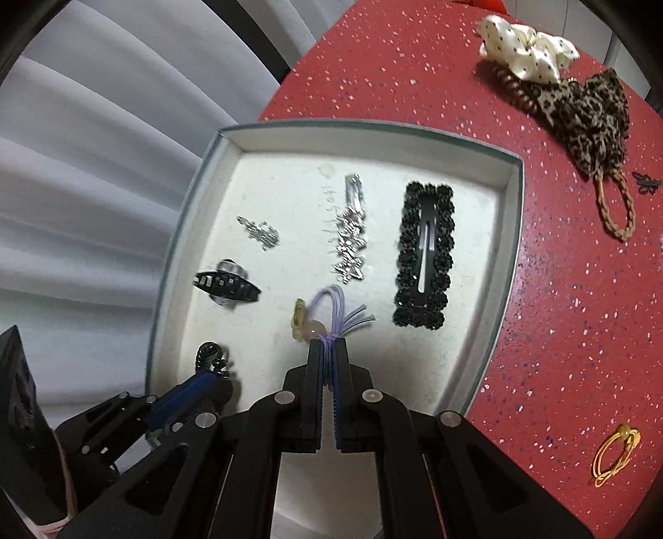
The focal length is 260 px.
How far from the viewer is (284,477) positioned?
142mm

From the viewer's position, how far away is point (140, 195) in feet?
0.85

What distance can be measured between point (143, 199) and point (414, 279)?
0.34 meters

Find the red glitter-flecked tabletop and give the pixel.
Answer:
[560,311]

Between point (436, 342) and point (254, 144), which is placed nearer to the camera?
point (436, 342)

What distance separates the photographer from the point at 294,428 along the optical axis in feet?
0.22

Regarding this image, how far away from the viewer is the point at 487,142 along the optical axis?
12.3cm

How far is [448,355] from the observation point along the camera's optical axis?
11.9 centimetres

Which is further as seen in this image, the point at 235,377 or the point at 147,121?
the point at 147,121

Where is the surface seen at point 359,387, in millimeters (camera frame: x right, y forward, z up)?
(13, 85, -38)

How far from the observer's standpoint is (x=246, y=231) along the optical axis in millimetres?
175

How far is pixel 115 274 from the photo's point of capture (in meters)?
0.28

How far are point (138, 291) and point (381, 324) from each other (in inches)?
14.34

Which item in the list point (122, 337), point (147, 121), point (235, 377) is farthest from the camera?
point (122, 337)

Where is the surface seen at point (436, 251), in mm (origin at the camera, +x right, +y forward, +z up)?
(57, 120, 16)

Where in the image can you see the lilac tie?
[336,315]

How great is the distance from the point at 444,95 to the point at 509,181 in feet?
0.30

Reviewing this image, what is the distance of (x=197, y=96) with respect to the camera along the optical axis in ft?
0.80

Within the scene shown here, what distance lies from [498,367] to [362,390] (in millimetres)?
87
